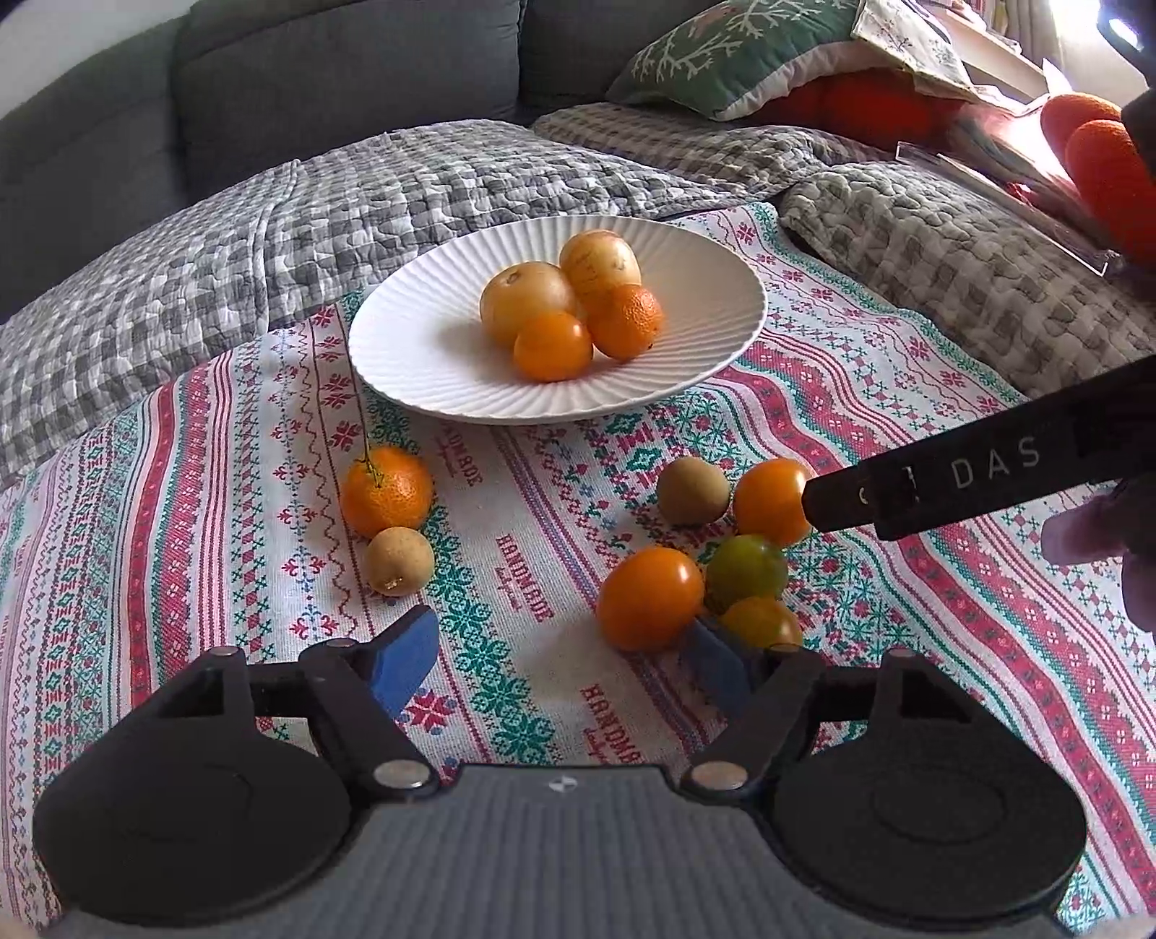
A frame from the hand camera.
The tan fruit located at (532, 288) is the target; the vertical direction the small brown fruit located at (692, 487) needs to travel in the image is up.
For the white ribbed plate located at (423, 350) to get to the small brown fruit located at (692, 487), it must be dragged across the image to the right.
